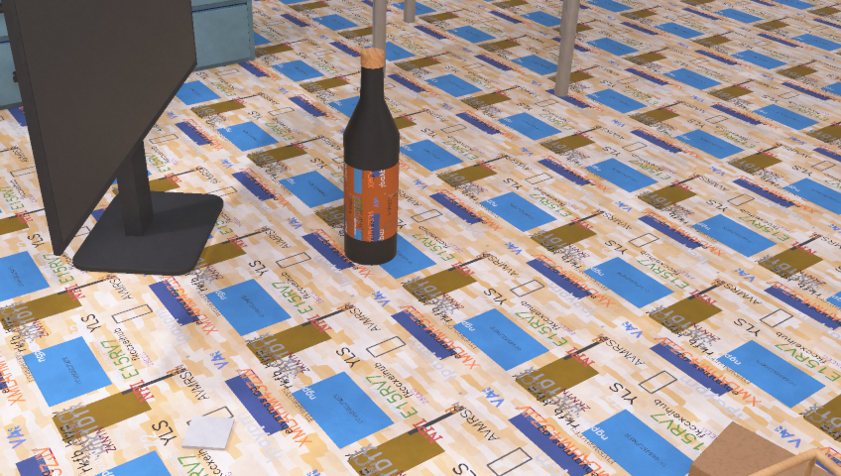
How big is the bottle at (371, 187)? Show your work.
Actual size ≈ 30.6 cm
Edges: (371, 48), (371, 265)
Size in pixels = 265 − 48 = 217 px
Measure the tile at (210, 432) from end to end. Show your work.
Actual size ≈ 4.6 cm
Edges: (186, 431), (229, 434)
Size in pixels = √((229 − 186)² + (434 − 431)²) = 43 px
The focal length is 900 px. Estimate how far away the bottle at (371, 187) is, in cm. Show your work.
Depth = focal length × actual size ÷ size in pixels = 900 × 30.6 ÷ 217 = 126.9 cm
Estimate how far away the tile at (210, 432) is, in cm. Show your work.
Depth = focal length × actual size ÷ size in pixels = 900 × 4.6 ÷ 43 = 96.3 cm
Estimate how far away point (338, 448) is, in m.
0.967
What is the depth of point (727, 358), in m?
1.124
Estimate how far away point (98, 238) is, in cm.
128.9
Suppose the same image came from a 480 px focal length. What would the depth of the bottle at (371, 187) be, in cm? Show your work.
Depth = focal length × actual size ÷ size in pixels = 480 × 30.6 ÷ 217 = 67.7 cm
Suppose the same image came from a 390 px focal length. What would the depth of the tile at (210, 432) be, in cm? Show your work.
Depth = focal length × actual size ÷ size in pixels = 390 × 4.6 ÷ 43 = 41.7 cm
